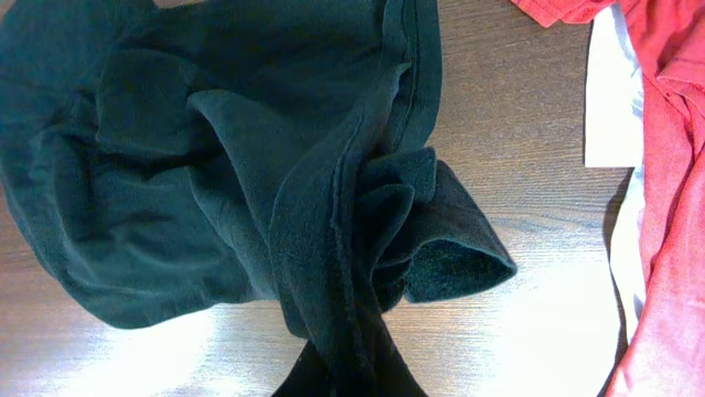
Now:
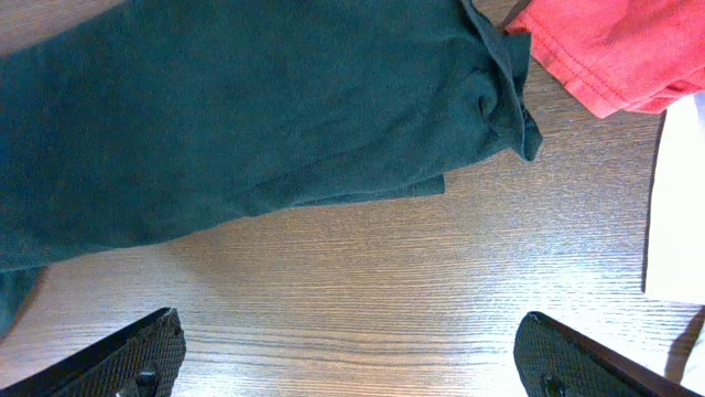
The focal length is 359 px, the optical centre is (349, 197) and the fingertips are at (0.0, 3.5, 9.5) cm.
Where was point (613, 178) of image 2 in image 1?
[557, 75]
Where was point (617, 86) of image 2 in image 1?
[554, 1]
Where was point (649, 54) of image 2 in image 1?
out of view
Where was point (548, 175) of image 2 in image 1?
[509, 76]
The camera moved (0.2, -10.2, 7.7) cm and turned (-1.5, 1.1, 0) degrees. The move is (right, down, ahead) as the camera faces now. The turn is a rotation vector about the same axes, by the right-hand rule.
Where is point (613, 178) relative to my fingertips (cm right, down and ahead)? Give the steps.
In image 1: (557, 75)
Lens distortion: small
With the camera's turn undone = (557, 75) rotated by (1.5, -1.1, 0) degrees = (550, 66)
Shift in y = 66 - 178 = -112 px
Pixels from centre = 66 - 197 = -131 px
Depth = (focal length × move down - pixels from centre × move ahead) / shift = (359 × (-10.2) - (-131) × 7.7) / (-112) = (-3661.8 - (-1008.7)) / (-112) = -2653.1 / (-112) = 23.7 cm
Right of the camera ≈ 17.7 cm
Down from the camera ≈ -1.3 cm
From the fingertips = (right, down, depth) - fingertips = (17.7, -1.3, 23.7) - (0.0, 3.5, 9.5) = (17.7, -4.8, 14.2) cm
Between the fingers? no
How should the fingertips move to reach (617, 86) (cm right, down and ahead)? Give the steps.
In image 1: (554, 1)
Lens distortion: small
With the camera's turn undone = (554, 1) rotated by (1.5, -1.1, 0) degrees = (548, -9)
Shift in y = -9 - 86 = -95 px
Pixels from centre = -9 - 197 = -206 px
Depth = (focal length × move down - pixels from centre × move ahead) / shift = (359 × (-10.2) - (-206) × 7.7) / (-95) = (-3661.8 - (-1586.2)) / (-95) = -2075.6 / (-95) = 21.8 cm
Right of the camera ≈ 16.5 cm
Down from the camera ≈ -6.8 cm
From the fingertips = (right, down, depth) - fingertips = (16.5, -6.8, 21.8) - (0.0, 3.5, 9.5) = (16.5, -10.3, 12.3) cm
Between the fingers? no
